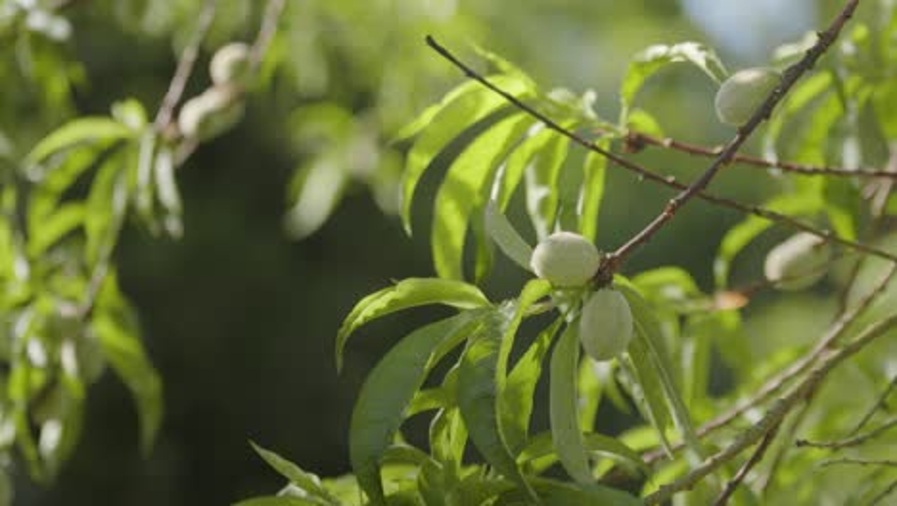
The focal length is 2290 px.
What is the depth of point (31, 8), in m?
1.270
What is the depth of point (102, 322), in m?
1.253
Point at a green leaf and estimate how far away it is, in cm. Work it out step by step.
Pixel: (129, 357)
Opposite edges: (106, 276), (154, 439)
Apparent size = √((154 - 106)² + (439 - 276)²) = 170 px
Actual size ≈ 9.3 cm
Depth = focal length · actual size / apparent size = 2290 · 9.3 / 170 = 125.3 cm
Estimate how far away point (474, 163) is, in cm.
97.5
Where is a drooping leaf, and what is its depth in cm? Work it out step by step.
Pixel: (658, 365)
Opposite edges: (621, 280), (698, 459)
Apparent size = √((698 - 621)² + (459 - 280)²) = 195 px
Actual size ≈ 7.5 cm
Depth = focal length · actual size / apparent size = 2290 · 7.5 / 195 = 88.1 cm
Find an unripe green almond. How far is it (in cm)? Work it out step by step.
Pixel: (798, 261)
Opposite edges: (767, 275), (828, 248)
Apparent size = √((828 - 767)² + (275 - 248)²) = 67 px
Actual size ≈ 3.2 cm
Depth = focal length · actual size / apparent size = 2290 · 3.2 / 67 = 109.4 cm
